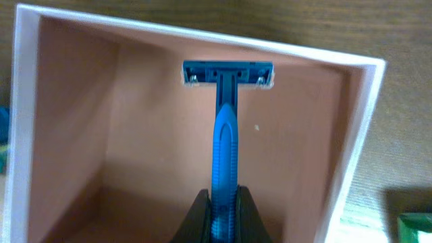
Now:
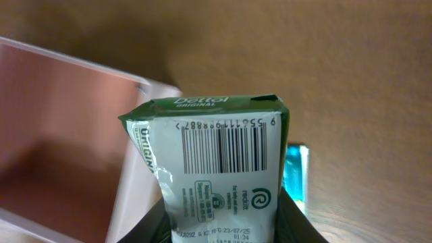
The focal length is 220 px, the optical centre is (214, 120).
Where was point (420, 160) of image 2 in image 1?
out of view
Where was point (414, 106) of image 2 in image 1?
out of view
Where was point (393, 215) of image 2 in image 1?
out of view
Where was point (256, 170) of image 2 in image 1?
moved
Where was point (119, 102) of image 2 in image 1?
hidden
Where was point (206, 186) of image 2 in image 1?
moved
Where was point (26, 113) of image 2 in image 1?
[84, 135]
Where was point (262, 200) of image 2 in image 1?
moved
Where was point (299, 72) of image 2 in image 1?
out of view
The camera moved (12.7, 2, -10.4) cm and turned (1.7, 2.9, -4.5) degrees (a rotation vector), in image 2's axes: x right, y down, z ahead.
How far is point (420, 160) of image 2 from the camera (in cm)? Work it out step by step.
Match in image 1: out of view, so can't triangulate
Depth ≈ 24.7 cm
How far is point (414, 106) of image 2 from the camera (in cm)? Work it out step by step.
Match in image 1: out of view, so can't triangulate
Depth ≈ 24.4 cm
